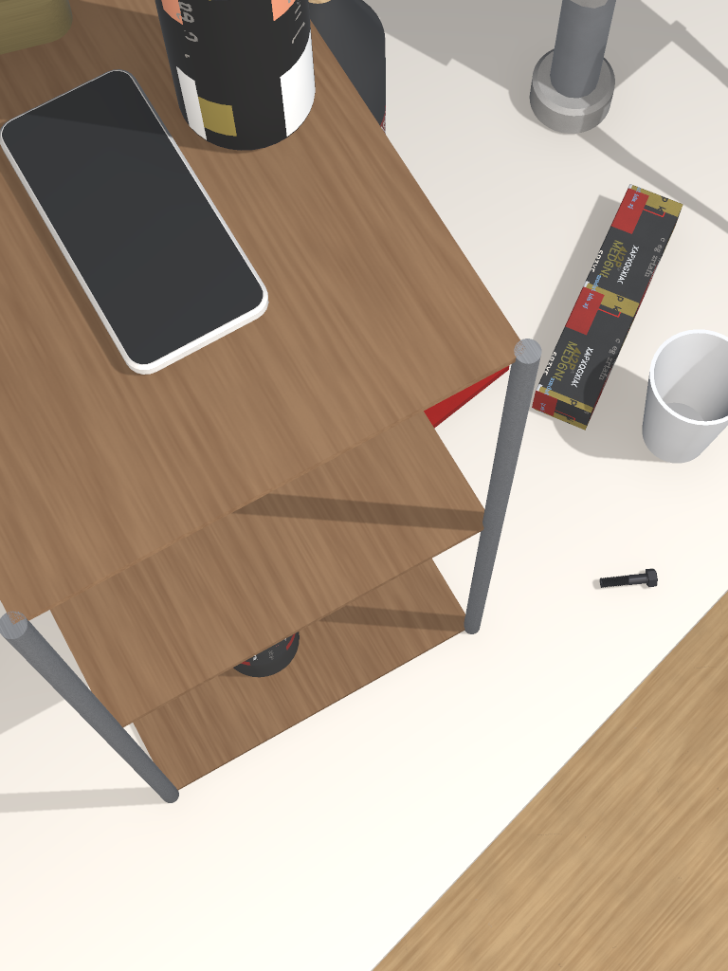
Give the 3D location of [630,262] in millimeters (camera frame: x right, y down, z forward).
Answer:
(212, -177, 1235)

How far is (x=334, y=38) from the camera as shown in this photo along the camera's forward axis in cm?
103.8

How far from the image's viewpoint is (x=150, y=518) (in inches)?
26.67

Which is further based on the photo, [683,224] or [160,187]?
[683,224]

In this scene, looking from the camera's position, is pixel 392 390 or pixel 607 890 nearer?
pixel 392 390

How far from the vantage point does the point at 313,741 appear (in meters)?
1.152

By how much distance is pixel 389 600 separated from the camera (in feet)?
3.875

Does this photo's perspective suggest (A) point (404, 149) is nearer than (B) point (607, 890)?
Yes

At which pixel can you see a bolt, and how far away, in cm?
(631, 579), 117.9 cm

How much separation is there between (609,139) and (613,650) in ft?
1.448

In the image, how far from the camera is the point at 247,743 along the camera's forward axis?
114.7 centimetres

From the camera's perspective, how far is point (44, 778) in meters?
1.146

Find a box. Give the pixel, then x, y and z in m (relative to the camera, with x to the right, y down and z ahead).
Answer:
[607,307], at (0.191, -0.140, 1.223)

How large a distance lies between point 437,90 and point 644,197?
211 mm

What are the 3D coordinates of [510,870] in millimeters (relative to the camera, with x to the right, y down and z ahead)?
(192, 504, 2041)

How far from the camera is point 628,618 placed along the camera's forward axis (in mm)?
1179

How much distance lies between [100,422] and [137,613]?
25.3cm

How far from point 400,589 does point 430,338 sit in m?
0.502

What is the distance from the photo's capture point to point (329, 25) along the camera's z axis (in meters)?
1.031
